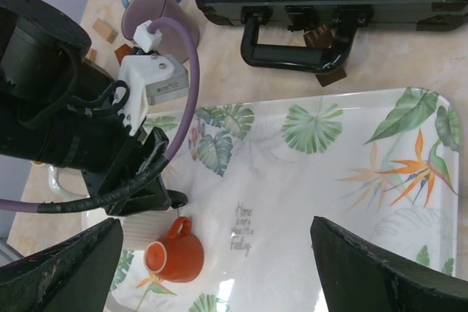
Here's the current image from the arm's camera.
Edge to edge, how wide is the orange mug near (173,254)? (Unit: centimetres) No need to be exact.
Approximately 7cm.

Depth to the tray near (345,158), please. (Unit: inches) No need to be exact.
Approximately 14in.

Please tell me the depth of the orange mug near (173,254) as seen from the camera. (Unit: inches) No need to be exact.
Approximately 15in.

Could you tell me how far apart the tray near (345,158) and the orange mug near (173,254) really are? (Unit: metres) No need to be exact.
Approximately 0.22m.

